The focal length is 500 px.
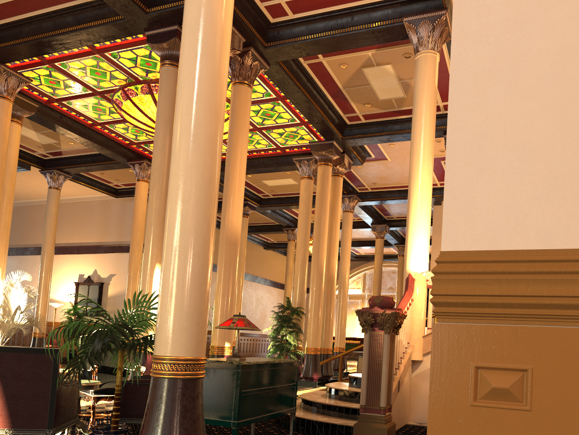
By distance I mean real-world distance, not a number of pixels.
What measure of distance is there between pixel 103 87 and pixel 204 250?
9.20 m

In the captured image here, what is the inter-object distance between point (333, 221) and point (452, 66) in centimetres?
1150

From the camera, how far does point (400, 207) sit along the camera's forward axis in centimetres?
1877

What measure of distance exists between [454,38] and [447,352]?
910mm

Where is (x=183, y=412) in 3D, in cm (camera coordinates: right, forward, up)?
(-69, 322, -128)

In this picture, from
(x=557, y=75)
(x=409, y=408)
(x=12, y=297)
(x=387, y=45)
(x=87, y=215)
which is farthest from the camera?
(x=87, y=215)

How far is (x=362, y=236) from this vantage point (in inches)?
946

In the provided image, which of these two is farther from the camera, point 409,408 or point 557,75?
point 409,408

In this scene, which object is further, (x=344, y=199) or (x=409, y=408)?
(x=344, y=199)

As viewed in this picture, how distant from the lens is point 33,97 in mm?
12225

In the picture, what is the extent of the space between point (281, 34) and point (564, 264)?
8325mm

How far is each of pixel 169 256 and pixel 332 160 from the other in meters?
9.53

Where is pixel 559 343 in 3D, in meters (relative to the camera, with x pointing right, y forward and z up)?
(0.69, 1.19, -0.31)

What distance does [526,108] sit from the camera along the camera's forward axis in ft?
4.59

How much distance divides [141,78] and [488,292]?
10.8 m

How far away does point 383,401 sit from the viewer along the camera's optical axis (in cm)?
499

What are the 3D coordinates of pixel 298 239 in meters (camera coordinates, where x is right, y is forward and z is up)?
(0.23, 13.30, -0.59)

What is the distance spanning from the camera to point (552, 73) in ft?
4.57

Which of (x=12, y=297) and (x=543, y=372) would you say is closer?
(x=543, y=372)

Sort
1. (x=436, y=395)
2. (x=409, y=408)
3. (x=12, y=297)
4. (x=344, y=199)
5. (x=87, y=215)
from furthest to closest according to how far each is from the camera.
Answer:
(x=87, y=215) > (x=344, y=199) > (x=12, y=297) > (x=409, y=408) > (x=436, y=395)

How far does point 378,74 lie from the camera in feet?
33.1

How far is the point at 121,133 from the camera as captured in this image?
14.0 metres

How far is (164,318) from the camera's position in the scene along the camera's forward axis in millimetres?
3395
